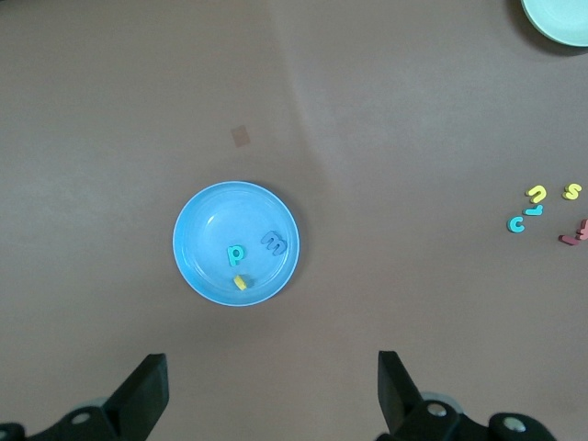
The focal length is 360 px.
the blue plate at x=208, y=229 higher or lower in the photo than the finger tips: Higher.
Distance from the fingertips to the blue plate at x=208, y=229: 43 centimetres.
